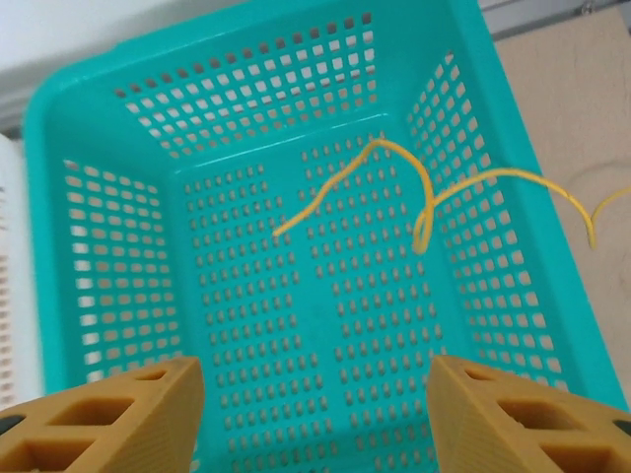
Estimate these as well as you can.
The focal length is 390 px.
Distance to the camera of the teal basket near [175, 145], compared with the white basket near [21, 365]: farther.
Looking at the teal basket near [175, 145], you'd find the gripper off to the right in this shot.
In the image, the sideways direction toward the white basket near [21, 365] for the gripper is left.
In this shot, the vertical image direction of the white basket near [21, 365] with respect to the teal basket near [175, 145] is down.
